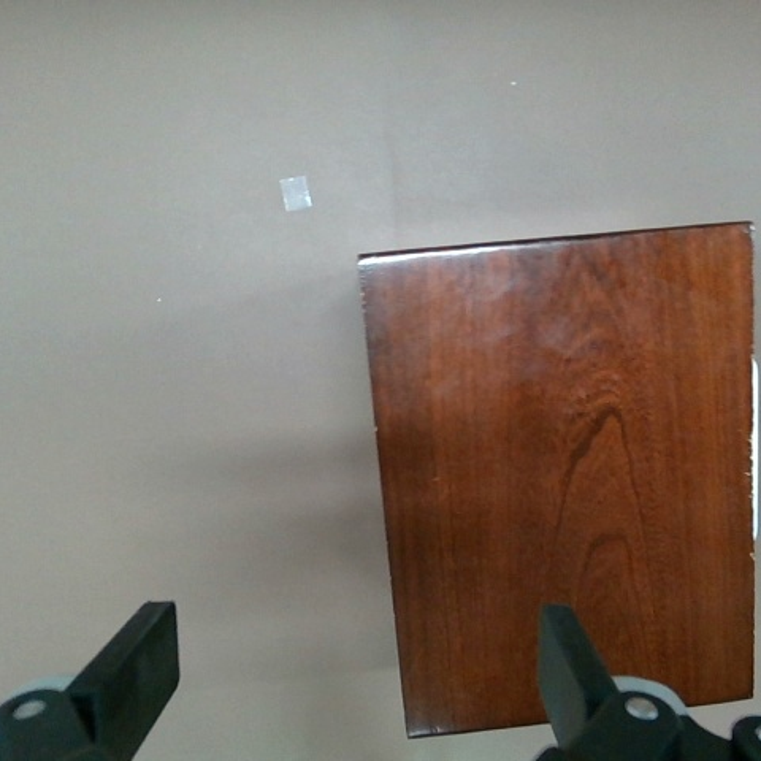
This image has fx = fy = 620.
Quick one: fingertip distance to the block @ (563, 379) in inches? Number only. 10.8
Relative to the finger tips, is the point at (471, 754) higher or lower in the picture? lower
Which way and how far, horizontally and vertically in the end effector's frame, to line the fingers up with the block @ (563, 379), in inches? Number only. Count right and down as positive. 4.7, -1.8
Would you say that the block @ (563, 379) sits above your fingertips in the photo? yes
